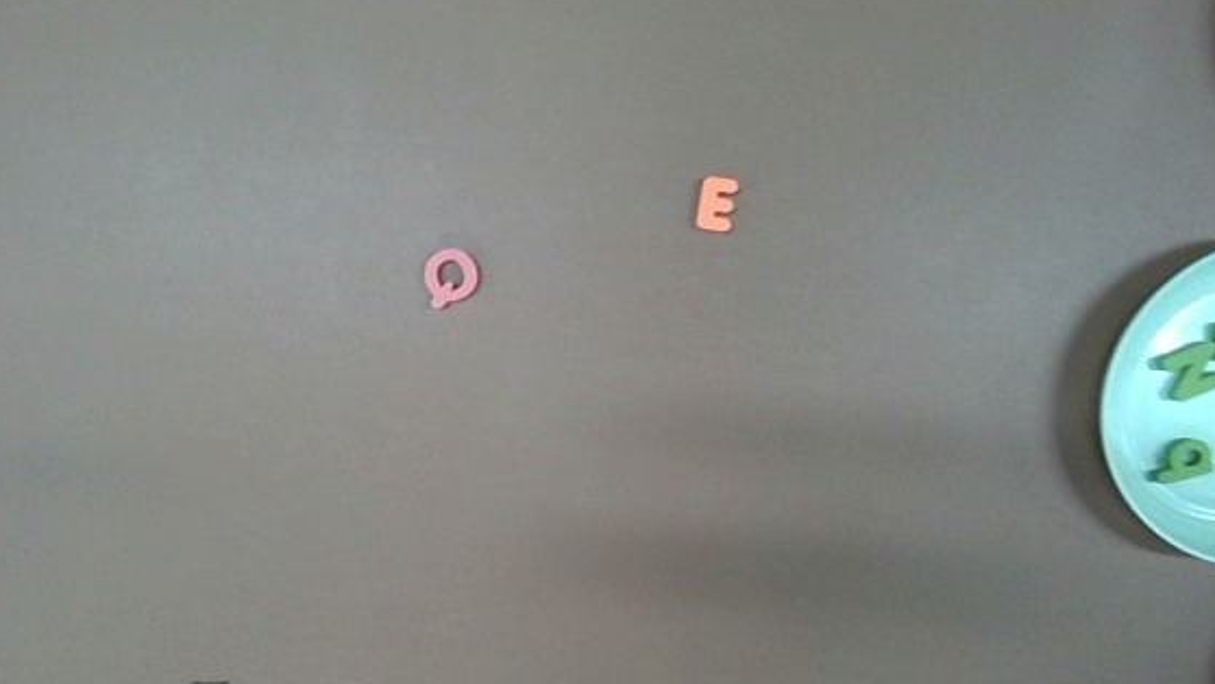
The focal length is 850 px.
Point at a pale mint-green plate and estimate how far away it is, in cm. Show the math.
Pixel: (1166, 377)
Edges: (1162, 288), (1162, 536)
Span in pixels = 536 − 288 = 248 px
Actual span ≈ 14.9 cm
Distance = focal length × actual span ÷ span in pixels = 850 × 14.9 ÷ 248 = 51.1 cm
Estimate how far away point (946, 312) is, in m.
0.520
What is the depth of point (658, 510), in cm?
54.3
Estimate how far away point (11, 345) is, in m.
0.551
